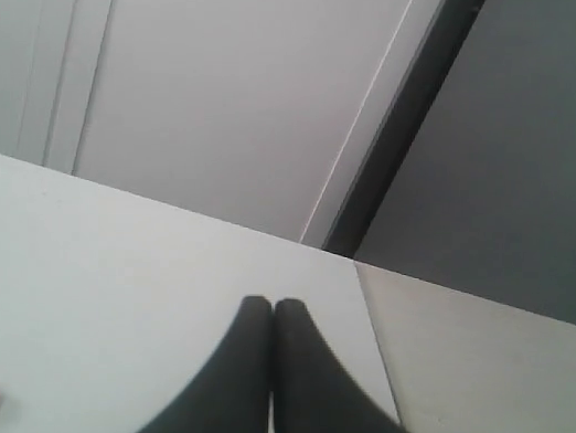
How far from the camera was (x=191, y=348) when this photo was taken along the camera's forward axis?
567 mm

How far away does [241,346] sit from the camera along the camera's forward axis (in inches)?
3.61

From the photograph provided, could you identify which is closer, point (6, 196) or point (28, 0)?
point (6, 196)

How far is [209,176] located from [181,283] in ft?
1.181

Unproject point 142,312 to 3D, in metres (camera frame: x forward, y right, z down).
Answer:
(0.589, -0.156, 0.102)

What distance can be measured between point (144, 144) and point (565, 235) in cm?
73.7

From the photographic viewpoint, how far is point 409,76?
0.865 meters

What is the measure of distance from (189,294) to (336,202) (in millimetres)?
425

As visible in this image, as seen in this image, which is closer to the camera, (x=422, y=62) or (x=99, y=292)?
(x=99, y=292)

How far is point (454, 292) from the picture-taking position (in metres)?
0.846

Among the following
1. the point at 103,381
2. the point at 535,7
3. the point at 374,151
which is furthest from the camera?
the point at 374,151

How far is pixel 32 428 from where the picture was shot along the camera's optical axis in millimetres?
440

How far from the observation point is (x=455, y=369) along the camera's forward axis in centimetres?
68.1

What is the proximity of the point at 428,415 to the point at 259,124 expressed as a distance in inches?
21.01

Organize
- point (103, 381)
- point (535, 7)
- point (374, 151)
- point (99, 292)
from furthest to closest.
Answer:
point (374, 151), point (535, 7), point (99, 292), point (103, 381)

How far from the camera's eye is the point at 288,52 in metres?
0.865

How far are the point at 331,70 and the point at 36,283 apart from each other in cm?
54.9

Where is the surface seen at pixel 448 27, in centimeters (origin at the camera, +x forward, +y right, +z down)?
(81.6, 24.1, -28.5)

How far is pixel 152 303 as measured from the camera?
1.987ft

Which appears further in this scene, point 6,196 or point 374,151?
point 374,151

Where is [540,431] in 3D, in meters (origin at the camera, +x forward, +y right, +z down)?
(0.633, 0.281, 0.238)

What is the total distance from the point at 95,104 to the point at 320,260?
0.463 meters

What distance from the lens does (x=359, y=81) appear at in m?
0.888
